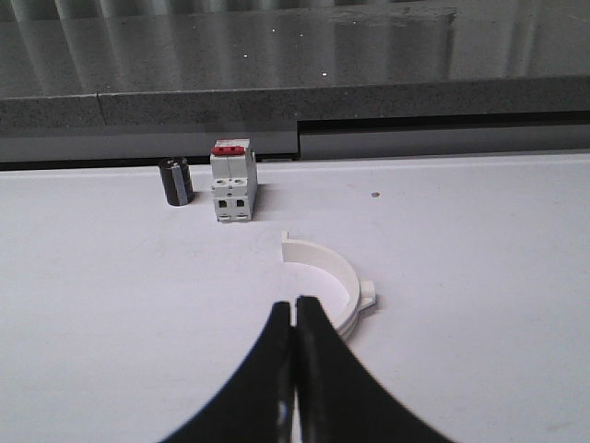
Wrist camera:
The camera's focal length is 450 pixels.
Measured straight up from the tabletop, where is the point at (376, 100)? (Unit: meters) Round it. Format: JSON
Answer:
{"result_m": 0.08}
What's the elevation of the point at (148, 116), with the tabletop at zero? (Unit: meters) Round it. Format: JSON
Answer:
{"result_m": 0.07}
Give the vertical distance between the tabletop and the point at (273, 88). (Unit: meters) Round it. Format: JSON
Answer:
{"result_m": 0.09}
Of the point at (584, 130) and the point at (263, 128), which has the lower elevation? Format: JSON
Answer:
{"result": "point at (584, 130)"}
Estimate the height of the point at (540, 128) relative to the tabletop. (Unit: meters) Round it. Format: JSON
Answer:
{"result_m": 0.03}
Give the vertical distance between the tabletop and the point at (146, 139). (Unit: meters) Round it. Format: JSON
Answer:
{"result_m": 0.03}
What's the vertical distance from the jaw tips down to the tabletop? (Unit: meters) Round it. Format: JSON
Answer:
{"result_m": 0.16}
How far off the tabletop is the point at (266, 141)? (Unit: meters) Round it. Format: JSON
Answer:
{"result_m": 0.03}
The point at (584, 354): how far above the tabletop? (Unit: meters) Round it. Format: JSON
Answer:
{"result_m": 0.00}
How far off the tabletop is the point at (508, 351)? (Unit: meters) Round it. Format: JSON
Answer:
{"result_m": 0.00}
